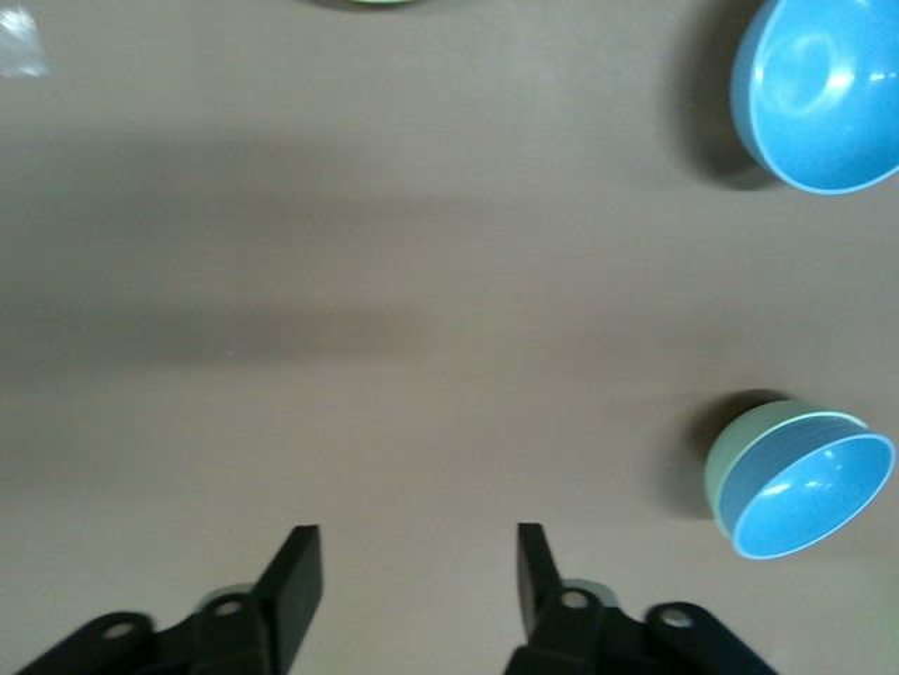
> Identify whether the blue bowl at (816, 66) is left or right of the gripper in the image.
right
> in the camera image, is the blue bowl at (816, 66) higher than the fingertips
yes
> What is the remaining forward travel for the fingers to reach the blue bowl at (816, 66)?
0.187 m
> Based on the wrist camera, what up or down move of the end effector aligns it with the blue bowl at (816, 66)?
0.216 m up
